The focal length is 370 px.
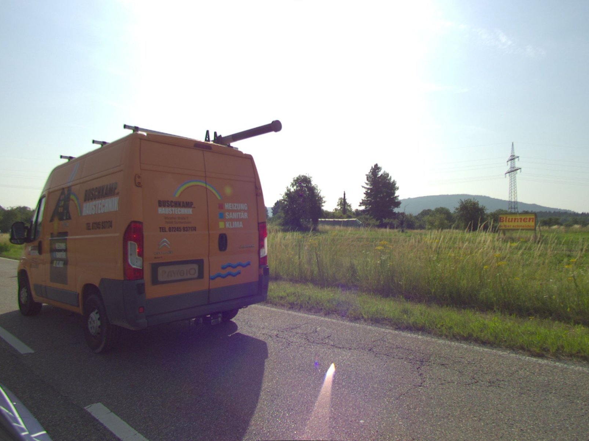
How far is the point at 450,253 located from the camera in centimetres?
679

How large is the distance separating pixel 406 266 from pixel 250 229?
4.96 meters

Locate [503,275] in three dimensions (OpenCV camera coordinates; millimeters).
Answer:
(3595, 911, 6260)

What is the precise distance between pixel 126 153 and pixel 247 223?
61.2 inches

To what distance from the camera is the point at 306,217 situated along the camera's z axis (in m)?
4.32

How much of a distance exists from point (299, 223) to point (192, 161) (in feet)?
4.86

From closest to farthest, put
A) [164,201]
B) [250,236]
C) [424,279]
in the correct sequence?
[164,201], [250,236], [424,279]

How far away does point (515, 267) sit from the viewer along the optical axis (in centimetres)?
600

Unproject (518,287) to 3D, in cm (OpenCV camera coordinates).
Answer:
(355, 104, 578)

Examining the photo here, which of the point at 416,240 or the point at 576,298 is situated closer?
the point at 576,298

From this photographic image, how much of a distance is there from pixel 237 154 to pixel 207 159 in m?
0.39

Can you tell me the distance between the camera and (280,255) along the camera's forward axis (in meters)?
3.98

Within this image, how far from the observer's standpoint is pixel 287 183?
414 cm

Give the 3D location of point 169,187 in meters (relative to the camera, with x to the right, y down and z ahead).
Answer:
(-1.11, -0.29, 3.28)

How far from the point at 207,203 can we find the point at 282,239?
0.99 m

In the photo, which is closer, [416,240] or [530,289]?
[530,289]

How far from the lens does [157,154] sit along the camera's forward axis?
346cm

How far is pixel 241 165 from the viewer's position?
12.0ft

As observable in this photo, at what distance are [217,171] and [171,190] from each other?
1.41 ft

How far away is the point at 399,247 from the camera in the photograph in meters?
7.92

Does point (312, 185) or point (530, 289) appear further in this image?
point (530, 289)

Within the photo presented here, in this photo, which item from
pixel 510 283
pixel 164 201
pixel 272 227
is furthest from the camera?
pixel 510 283

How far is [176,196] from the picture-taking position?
3220 mm
